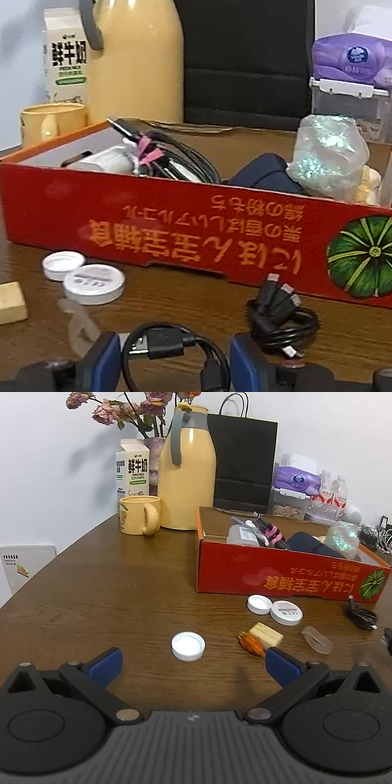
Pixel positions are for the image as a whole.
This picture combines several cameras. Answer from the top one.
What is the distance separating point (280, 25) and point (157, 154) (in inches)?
14.75

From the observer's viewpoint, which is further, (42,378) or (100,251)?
(100,251)

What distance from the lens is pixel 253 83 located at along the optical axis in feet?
2.163

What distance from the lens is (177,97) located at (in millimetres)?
622

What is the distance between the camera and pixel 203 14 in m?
0.666

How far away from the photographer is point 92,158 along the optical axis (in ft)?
1.201

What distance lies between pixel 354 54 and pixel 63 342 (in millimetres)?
521

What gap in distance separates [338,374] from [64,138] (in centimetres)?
32.9

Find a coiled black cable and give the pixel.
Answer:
(175, 368)

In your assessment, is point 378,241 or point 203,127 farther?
point 203,127

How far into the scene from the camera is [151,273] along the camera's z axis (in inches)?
12.52

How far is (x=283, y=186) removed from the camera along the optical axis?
329 millimetres

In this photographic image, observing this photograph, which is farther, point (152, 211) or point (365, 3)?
point (365, 3)

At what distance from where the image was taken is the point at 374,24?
23.69 inches

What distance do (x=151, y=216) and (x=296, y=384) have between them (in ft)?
0.745

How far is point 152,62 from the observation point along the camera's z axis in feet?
1.899

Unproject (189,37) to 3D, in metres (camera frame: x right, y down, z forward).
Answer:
(-0.008, -0.252, 0.685)

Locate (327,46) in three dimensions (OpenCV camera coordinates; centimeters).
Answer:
(18.5, -21.2, 59.3)
